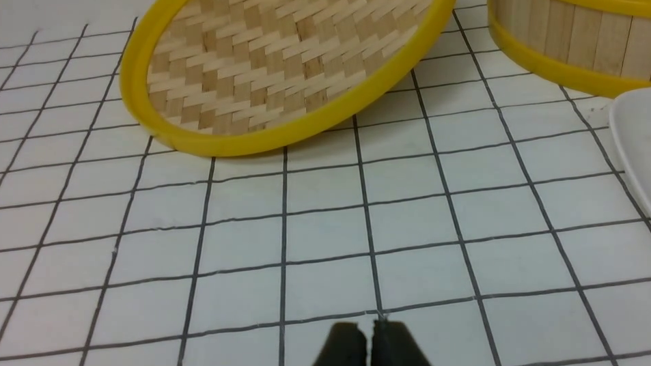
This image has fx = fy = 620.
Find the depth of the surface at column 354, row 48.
43cm
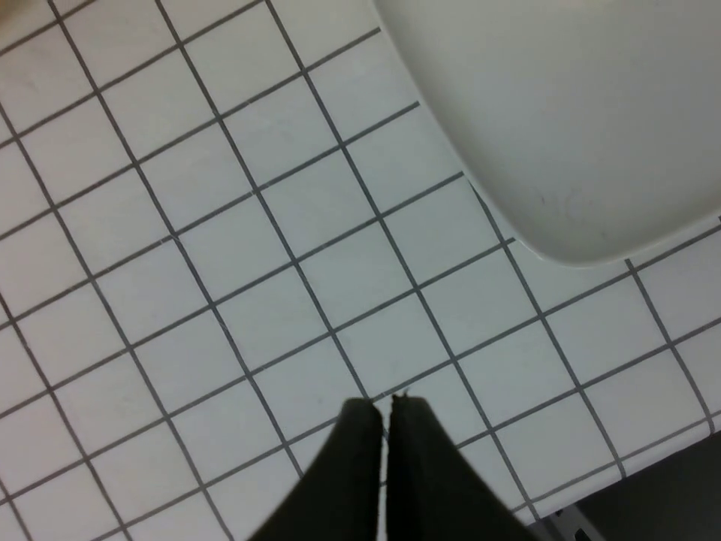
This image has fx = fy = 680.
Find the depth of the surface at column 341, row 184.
33cm
